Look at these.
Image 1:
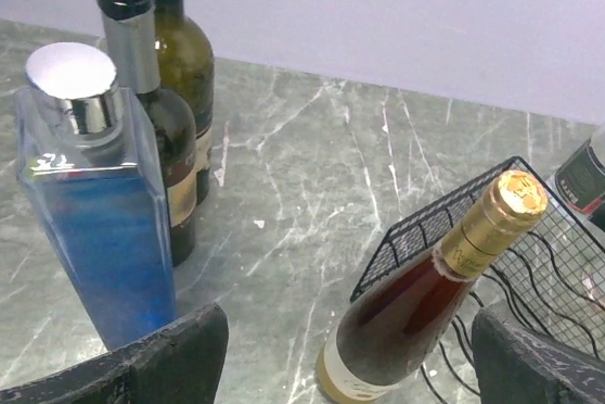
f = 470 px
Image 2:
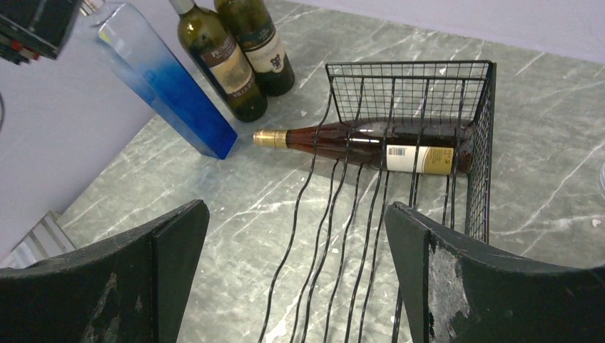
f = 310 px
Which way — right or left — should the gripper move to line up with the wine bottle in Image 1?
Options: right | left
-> left
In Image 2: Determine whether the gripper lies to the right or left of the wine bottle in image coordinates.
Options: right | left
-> left
